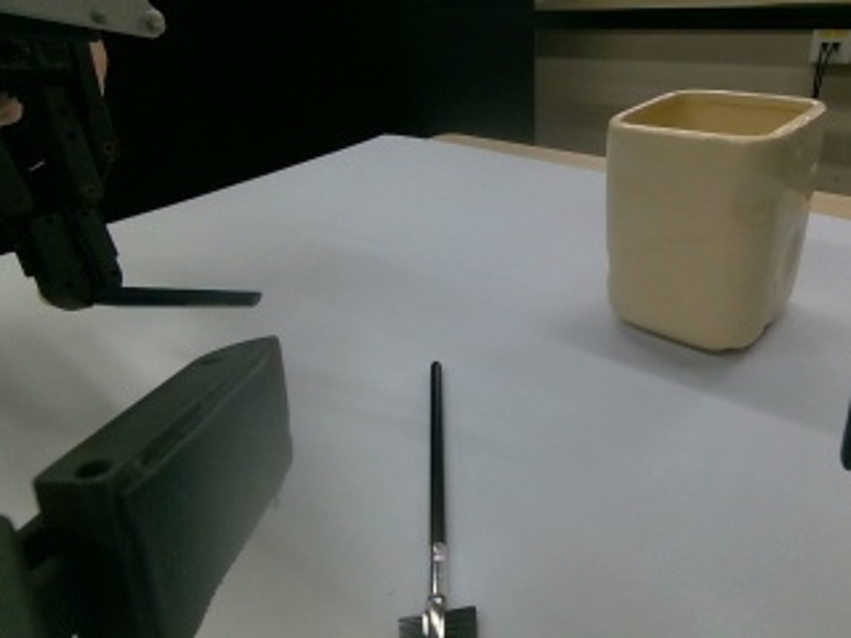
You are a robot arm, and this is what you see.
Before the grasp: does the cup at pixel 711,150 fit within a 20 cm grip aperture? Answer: yes
